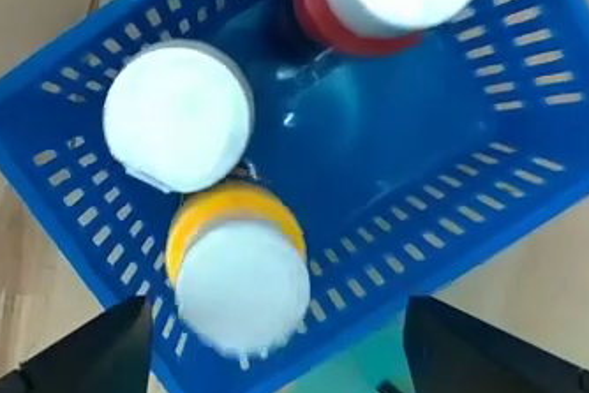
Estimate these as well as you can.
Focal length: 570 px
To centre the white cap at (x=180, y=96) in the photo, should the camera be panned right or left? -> Left.
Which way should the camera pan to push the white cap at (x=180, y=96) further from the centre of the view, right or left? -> Right.
